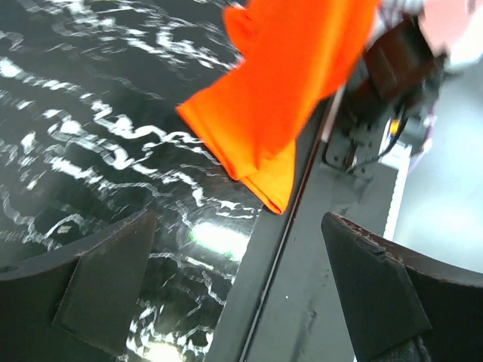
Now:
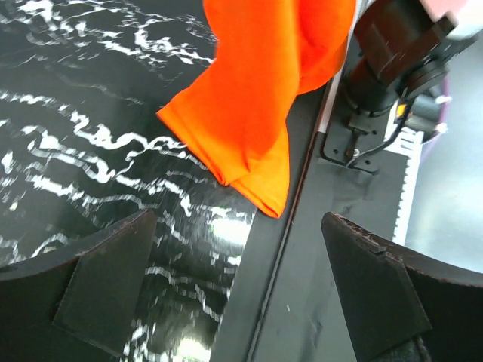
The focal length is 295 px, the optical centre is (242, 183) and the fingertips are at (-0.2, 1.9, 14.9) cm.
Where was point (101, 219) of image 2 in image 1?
[117, 203]
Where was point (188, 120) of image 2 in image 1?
[206, 117]
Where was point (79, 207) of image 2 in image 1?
[95, 190]
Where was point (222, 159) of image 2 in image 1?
[235, 156]
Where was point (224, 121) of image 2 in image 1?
[242, 121]
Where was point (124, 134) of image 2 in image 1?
[143, 126]
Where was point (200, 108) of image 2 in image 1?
[219, 108]
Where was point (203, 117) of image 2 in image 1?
[221, 116]
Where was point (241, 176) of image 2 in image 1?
[250, 174]
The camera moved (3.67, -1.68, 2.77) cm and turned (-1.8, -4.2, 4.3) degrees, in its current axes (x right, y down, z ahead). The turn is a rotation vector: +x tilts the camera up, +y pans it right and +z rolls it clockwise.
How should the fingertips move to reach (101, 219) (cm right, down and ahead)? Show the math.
In image 1: (117, 203)
Lens distortion: small
Corrected for the turn = (117, 203) rotated by (1.8, 4.2, -4.3) degrees = (143, 202)
Parallax in x = 143 − 101 = 42 px
Pixels from centre = 143 − 242 = -99 px
Depth = (focal length × move right − pixels from centre × move ahead) / parallax = (295 × 3.67 − (-99) × 2.77) / 42 = (1082.65 − (-274.23)) / 42 = 1356.88 / 42 = 32.3 cm
Right of the camera ≈ -15.6 cm
Down from the camera ≈ 3.9 cm
Offset = (right, down, depth) − fingertips = (-15.6, 3.9, 32.3) − (-0.2, 1.9, 14.9) = (-15.4, 2.0, 17.4) cm
If I closed now, would that point be between the fingertips? no
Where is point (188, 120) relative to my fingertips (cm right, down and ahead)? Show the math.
In image 1: (206, 117)
Lens distortion: small
Corrected for the turn = (206, 117) rotated by (1.8, 4.2, -4.3) degrees = (222, 110)
Parallax in x = 222 − 188 = 34 px
Pixels from centre = 222 − 242 = -20 px
Depth = (focal length × move right − pixels from centre × move ahead) / parallax = (295 × 3.67 − (-20) × 2.77) / 34 = (1082.65 − (-55.4)) / 34 = 1138.05 / 34 = 33.5 cm
Right of the camera = (x − centre x) × depth / focal length = (188 − 242) × 33.5 / 295 = -6.1 cm
Down from the camera = (y − centre y) × depth / focal length = (120 − 183) × 33.5 / 295 = -7.2 cm
Offset = (right, down, depth) − fingertips = (-6.1, -7.2, 33.5) − (-0.2, 1.9, 14.9) = (-5.9, -9.1, 18.6) cm
If I closed now, would that point be between the fingertips? no
